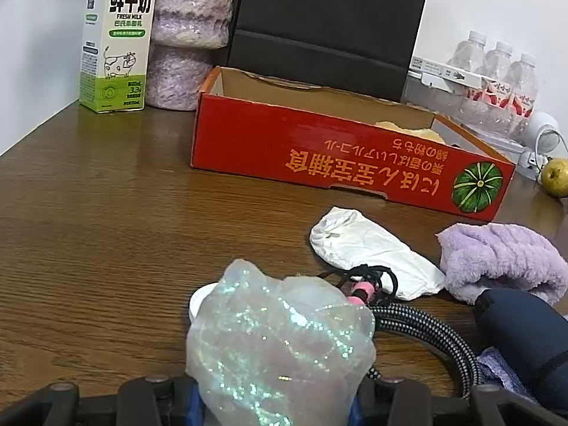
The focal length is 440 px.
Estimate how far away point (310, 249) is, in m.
0.303
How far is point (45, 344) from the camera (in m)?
0.177
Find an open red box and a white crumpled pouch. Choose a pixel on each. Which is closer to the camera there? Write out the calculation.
Open red box: pixel (337, 162), depth: about 39.3 cm
White crumpled pouch: pixel (372, 246), depth: about 29.8 cm
Depths: 29.8 < 39.3
Answer: white crumpled pouch
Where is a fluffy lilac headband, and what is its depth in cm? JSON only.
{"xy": [504, 261], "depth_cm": 26.0}
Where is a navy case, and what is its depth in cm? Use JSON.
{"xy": [554, 355], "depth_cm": 18.1}
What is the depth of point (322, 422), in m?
0.111
